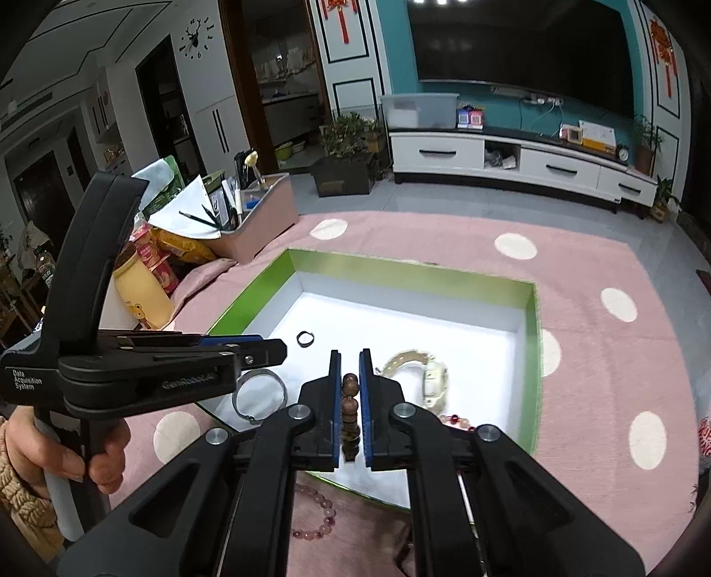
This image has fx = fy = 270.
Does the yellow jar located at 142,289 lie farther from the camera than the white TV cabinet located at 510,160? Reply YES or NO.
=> NO
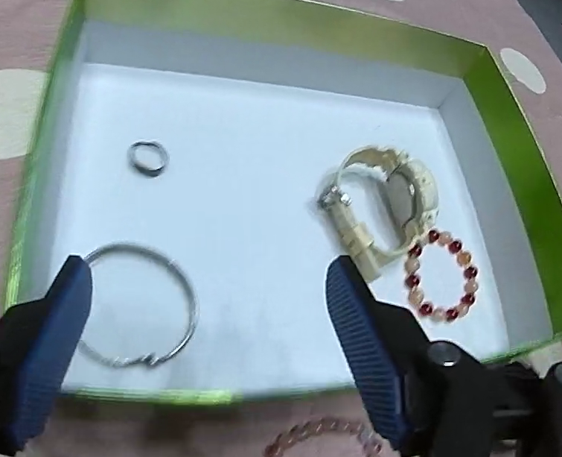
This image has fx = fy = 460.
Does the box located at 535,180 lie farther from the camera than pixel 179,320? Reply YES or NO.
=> YES
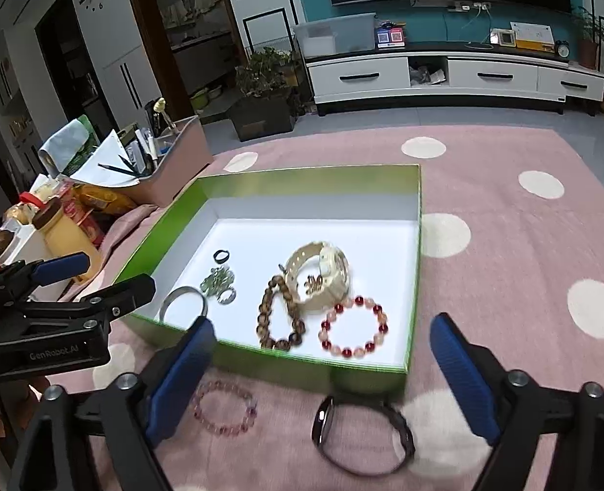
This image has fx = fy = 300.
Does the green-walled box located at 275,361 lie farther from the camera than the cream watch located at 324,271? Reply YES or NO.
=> NO
